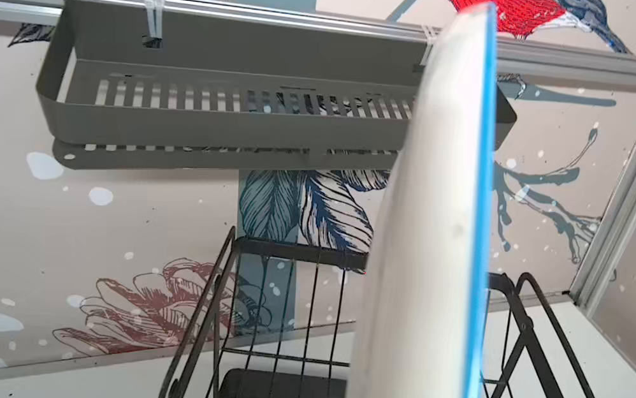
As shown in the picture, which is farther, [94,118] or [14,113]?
[14,113]

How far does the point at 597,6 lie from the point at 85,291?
2.469ft

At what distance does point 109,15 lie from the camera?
385 millimetres

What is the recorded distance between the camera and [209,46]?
419 millimetres

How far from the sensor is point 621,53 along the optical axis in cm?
56.8

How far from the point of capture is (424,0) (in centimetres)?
49.1

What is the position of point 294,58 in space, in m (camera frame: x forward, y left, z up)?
(0.441, 0.021, 0.136)

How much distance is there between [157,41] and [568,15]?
0.506m

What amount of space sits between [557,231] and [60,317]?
0.764 metres

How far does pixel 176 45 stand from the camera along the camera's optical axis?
1.354 ft

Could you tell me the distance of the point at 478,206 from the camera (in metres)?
0.062

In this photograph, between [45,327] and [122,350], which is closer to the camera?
[45,327]

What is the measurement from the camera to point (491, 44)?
0.075 meters

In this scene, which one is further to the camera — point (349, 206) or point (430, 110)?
point (349, 206)

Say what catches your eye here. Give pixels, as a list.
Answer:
- watermelon plate [420,293]

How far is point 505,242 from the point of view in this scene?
2.354ft

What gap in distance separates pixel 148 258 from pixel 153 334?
0.383 feet

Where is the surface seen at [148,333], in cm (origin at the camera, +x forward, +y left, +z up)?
(63.3, 22.6, -17.0)
